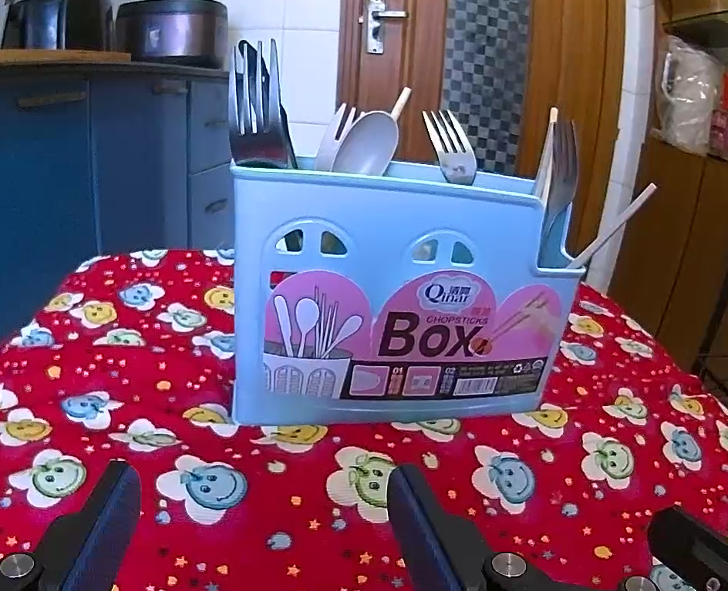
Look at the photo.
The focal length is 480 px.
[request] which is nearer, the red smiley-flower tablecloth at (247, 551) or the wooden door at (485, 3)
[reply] the red smiley-flower tablecloth
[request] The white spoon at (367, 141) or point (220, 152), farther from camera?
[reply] point (220, 152)
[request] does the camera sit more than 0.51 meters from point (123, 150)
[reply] yes
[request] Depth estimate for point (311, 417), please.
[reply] 0.243 meters
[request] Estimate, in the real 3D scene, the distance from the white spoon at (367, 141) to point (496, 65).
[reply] 1.247 meters
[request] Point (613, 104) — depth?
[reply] 1.252 meters
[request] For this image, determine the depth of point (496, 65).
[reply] 1.257 meters
